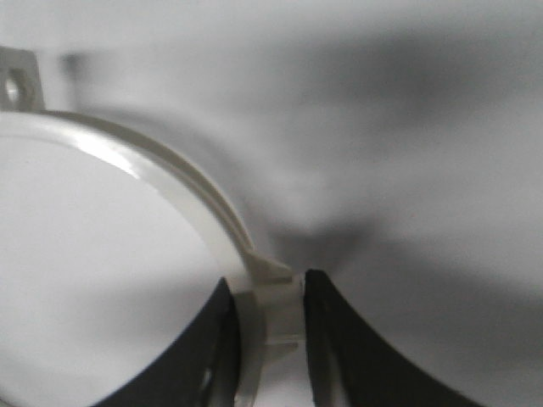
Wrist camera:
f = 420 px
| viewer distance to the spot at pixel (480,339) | 0.131 m |
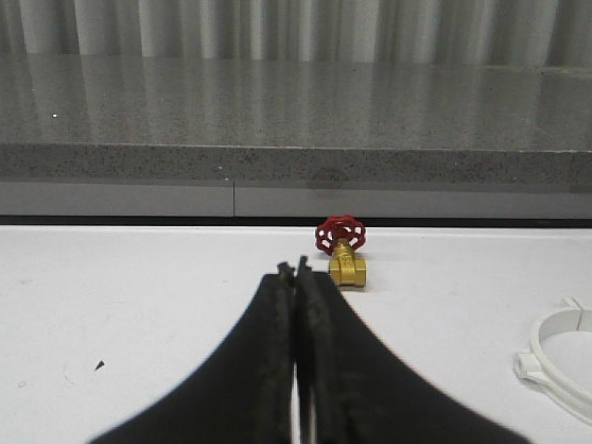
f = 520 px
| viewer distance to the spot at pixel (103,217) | 0.602 m |
